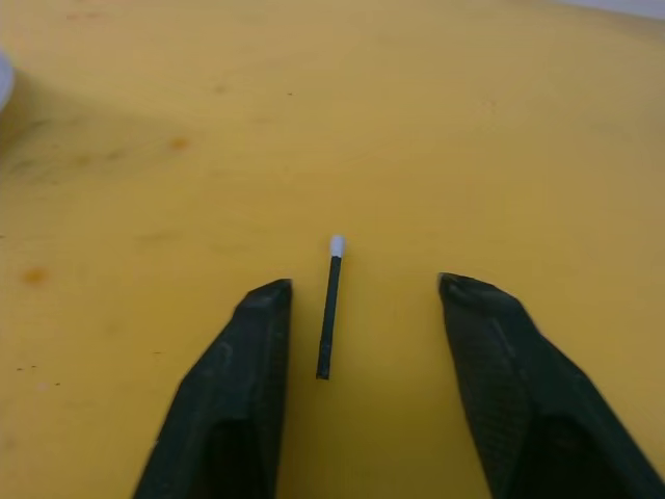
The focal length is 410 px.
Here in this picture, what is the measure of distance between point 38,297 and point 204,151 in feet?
0.225

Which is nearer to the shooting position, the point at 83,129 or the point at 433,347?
the point at 433,347

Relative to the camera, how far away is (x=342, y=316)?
100 mm

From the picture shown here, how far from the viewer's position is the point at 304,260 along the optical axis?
0.364 ft

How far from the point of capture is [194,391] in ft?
0.209

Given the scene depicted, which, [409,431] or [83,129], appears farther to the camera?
[83,129]

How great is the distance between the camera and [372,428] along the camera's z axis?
0.270 ft

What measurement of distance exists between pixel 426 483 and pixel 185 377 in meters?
0.048

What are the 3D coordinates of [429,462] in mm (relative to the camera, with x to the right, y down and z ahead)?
(19, 42, 78)

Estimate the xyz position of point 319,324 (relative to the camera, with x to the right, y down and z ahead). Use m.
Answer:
(-0.003, 0.019, 0.098)

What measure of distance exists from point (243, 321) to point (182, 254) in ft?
0.144

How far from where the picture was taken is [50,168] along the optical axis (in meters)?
0.133

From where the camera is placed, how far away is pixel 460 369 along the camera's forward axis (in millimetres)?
87

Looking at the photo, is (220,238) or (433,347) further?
(220,238)

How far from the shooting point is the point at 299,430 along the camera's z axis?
8.2 cm

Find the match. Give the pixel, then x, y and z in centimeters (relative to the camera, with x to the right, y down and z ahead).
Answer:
(329, 308), at (-0.1, 1.5, 9.9)

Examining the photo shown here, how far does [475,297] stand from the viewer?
82 millimetres

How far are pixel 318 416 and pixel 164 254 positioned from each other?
6.1cm
